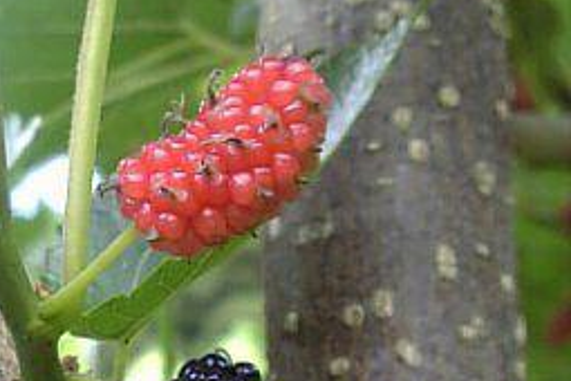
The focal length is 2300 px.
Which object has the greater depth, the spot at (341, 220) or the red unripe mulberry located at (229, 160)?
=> I'd go with the spot at (341, 220).
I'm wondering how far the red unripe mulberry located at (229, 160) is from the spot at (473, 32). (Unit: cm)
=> ~5.8 centimeters
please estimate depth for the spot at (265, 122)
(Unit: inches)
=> It's about 7.5 inches away.
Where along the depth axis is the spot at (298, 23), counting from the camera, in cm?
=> Depth: 24.2 centimeters.
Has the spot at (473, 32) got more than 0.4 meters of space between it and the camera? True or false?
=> False.
